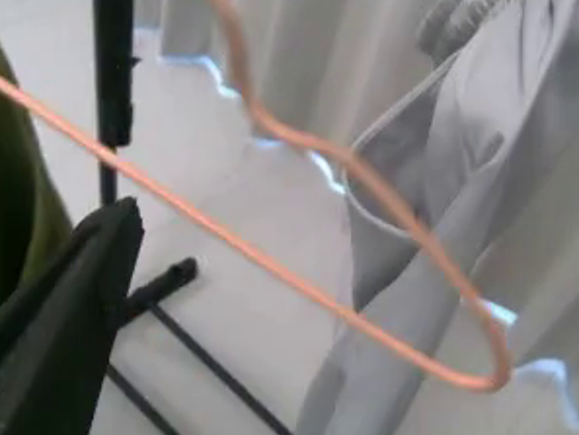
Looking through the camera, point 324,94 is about 153 cm away.
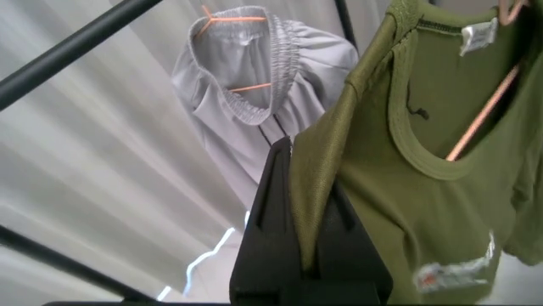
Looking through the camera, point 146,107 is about 103 cm away.
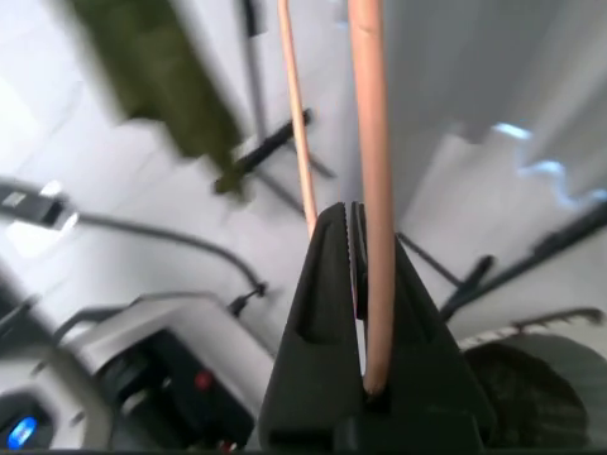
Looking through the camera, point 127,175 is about 126 cm away.
